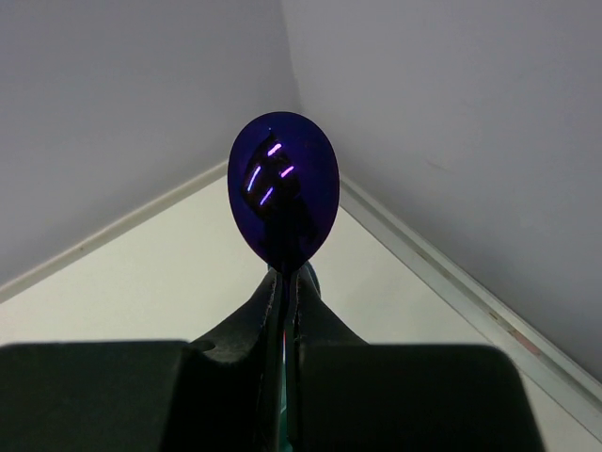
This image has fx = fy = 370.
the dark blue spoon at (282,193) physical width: 38 millimetres
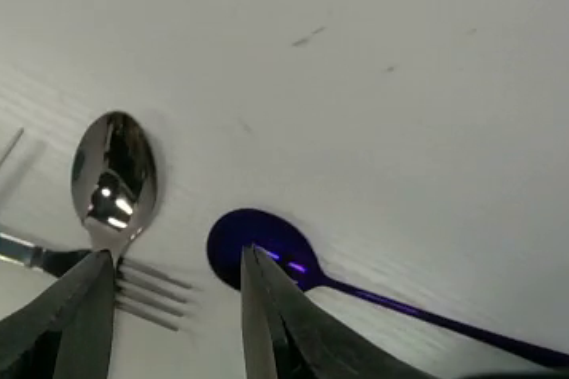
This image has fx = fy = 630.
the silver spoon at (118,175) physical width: 40 millimetres
